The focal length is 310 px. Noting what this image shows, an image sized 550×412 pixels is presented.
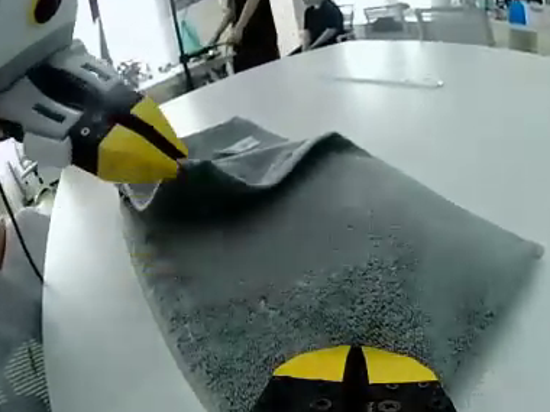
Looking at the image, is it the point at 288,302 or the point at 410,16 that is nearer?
the point at 288,302

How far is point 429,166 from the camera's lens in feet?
0.739

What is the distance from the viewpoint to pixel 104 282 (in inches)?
8.34

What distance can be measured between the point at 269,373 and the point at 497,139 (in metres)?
0.284

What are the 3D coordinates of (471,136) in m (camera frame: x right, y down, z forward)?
(0.190, -0.071, 0.251)

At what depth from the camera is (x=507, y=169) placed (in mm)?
193

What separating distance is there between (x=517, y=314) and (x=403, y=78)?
0.491m

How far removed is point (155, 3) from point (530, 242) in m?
4.208

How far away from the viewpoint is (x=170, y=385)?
5.07 inches

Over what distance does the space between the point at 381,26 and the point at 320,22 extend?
1.952 ft

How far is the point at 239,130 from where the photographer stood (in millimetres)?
349

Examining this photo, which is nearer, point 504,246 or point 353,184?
point 504,246

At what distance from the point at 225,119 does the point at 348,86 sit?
22.3 cm

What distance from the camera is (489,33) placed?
46.22 inches

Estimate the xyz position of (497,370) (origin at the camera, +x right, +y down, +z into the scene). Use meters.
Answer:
(0.086, 0.070, 0.087)

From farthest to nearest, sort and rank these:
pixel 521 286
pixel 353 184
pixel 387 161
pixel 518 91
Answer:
pixel 518 91 → pixel 387 161 → pixel 353 184 → pixel 521 286

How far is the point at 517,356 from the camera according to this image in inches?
3.43

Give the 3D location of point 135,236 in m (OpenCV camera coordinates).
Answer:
(-0.117, 0.024, 0.234)

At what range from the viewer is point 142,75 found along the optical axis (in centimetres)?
273.0

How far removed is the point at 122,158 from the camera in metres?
0.148

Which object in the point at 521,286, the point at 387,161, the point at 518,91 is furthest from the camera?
the point at 518,91

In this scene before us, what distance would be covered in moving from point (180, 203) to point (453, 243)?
0.582 feet
